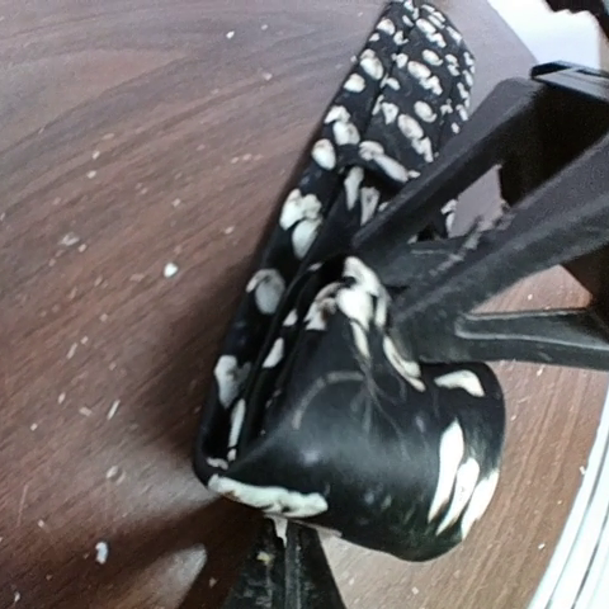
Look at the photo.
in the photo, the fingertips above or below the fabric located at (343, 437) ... below
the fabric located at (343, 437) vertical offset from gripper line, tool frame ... up by 39 millimetres
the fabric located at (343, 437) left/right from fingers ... right by 10 millimetres
